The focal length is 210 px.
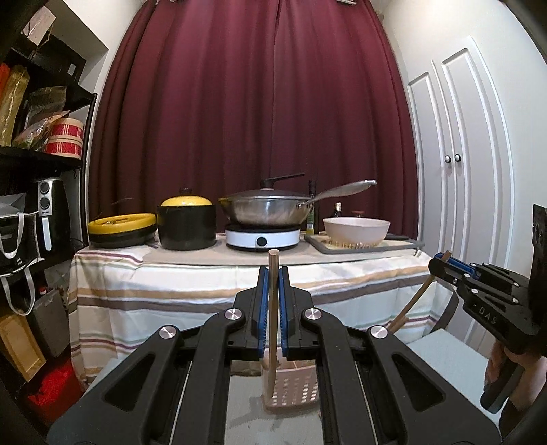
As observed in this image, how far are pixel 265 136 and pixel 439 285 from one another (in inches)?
38.68

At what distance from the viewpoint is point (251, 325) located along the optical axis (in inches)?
2.98

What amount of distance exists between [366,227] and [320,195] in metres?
0.169

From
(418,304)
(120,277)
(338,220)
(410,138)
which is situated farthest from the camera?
(410,138)

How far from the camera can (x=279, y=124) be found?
37.83 inches

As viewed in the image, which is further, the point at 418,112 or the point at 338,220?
the point at 418,112

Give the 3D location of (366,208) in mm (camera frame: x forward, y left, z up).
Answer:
(1060, -502, 66)

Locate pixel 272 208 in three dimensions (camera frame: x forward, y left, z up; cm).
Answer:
(58.9, 0.2, 3.6)

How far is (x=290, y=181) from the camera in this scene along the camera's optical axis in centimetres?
98.8

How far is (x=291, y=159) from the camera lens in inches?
39.46

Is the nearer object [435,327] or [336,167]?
[435,327]

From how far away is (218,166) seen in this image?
98.2 centimetres

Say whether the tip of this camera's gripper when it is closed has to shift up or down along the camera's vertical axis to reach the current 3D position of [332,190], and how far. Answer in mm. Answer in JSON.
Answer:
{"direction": "up", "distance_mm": 117}

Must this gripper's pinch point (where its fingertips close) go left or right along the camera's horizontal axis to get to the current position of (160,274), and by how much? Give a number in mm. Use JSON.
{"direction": "left", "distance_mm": 304}

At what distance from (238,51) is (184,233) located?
1.000 m

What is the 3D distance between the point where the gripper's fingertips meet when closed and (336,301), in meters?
0.444

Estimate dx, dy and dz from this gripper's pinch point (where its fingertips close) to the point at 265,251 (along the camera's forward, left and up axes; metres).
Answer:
(0.505, 0.023, -0.058)

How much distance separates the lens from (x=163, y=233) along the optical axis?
0.639 meters

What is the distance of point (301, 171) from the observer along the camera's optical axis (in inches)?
40.25

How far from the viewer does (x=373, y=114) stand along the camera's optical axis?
0.969 metres

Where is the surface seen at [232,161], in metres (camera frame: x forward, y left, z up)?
(0.986, 0.199, 0.291)

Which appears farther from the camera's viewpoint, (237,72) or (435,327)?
(237,72)

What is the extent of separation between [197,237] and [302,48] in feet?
3.615

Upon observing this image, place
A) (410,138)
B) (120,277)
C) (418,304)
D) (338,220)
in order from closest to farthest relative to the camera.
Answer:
(120,277) → (418,304) → (338,220) → (410,138)

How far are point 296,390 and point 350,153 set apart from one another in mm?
1032

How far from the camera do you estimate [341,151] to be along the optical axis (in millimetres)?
1018

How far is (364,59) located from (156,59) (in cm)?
123.9
